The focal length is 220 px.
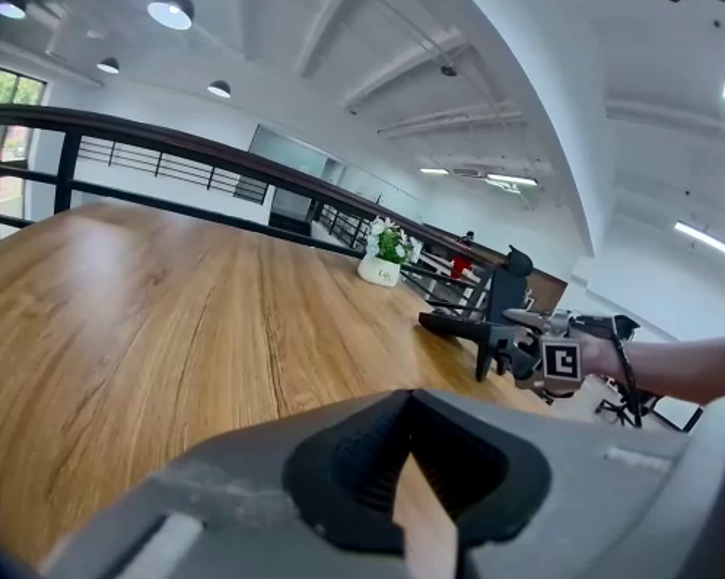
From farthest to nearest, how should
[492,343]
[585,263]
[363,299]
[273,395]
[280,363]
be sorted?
[585,263] > [363,299] > [492,343] > [280,363] > [273,395]

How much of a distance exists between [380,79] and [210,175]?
435.3 centimetres

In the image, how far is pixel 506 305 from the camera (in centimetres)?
125.5

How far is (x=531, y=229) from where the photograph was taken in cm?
377.8

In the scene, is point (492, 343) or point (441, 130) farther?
point (441, 130)

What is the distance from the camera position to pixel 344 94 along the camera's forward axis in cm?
412.4

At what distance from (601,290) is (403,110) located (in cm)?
546.9

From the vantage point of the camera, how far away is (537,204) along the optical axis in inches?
143.57

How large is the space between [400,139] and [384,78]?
2073 mm

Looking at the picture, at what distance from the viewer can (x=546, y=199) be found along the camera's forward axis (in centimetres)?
349.4

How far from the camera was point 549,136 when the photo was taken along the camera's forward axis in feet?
3.563

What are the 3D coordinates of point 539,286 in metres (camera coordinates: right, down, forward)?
(3.685, -0.019, 3.756)

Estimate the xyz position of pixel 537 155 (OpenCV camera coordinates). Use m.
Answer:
(2.935, -2.322, 2.666)

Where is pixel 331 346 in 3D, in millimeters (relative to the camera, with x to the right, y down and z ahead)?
(-46, 84, 325)

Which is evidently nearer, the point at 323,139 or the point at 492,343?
the point at 492,343

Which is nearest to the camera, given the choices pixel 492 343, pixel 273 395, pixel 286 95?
pixel 273 395

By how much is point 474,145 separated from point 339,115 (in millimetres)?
3346

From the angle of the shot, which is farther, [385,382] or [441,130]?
[441,130]

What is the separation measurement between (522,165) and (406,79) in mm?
2634

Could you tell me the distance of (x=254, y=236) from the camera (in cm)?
63.4

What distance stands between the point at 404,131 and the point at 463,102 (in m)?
1.797

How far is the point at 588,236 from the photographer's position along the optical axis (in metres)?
2.208

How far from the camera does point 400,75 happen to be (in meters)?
2.738
